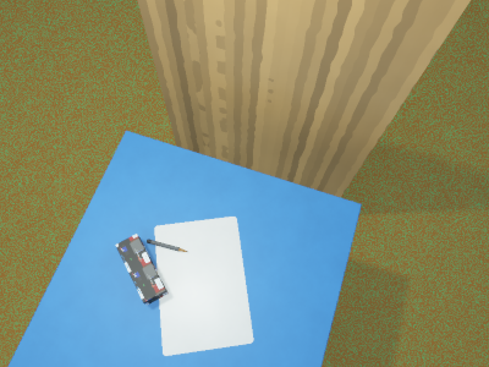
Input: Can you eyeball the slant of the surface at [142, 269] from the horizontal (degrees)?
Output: 0 deg
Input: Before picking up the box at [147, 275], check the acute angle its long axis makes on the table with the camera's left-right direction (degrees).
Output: 60 deg
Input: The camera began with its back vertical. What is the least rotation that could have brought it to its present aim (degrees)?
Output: 67 deg
